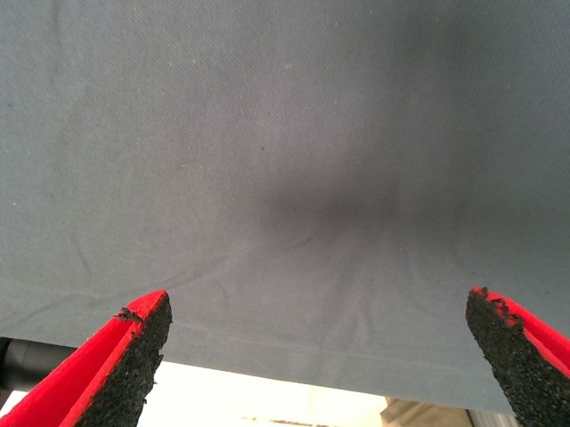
1. the surface at [512, 358] vs the surface at [452, 16], which is further away
Options: the surface at [452, 16] | the surface at [512, 358]
the surface at [452, 16]
2. distance from the surface at [512, 358] to the surface at [452, 16]?
Options: 0.11 m | 0.17 m
0.11 m
3. what is the distance from camera to the surface at [445, 372] minus the distance to the surface at [348, 165]
Options: 0.09 m | 0.05 m
0.09 m
4. how far between the surface at [509, 78] and the surface at [348, 165]
Options: 0.04 m | 0.02 m | 0.07 m
0.07 m
5. Which of the two, the surface at [509, 78] or the surface at [254, 211], is further from the camera?
Options: the surface at [254, 211] | the surface at [509, 78]
the surface at [254, 211]
6. Depth of the surface at [485, 107] from the viewer?
Options: 0.13 m | 0.04 m | 0.02 m | 0.07 m
0.13 m
7. how far is it the surface at [445, 372] to the surface at [254, 211]
Options: 0.33 m | 0.18 m | 0.61 m | 0.10 m
0.18 m
